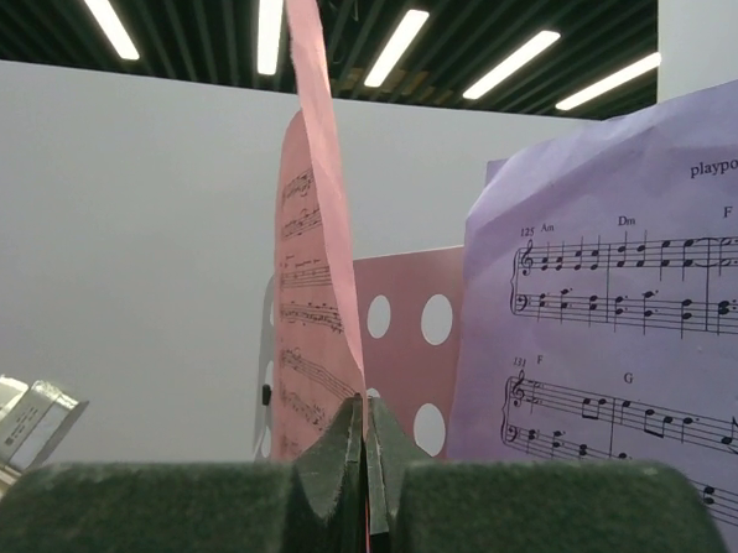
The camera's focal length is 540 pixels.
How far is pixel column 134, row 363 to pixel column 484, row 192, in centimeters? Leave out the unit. 57.6
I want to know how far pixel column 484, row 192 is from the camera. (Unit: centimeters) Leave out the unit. 18.7
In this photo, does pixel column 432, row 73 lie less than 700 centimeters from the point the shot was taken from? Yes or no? yes
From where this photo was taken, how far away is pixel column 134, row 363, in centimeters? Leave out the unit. 64.6
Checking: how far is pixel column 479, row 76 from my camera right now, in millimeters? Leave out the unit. 3238
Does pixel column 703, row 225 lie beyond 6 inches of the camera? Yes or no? no
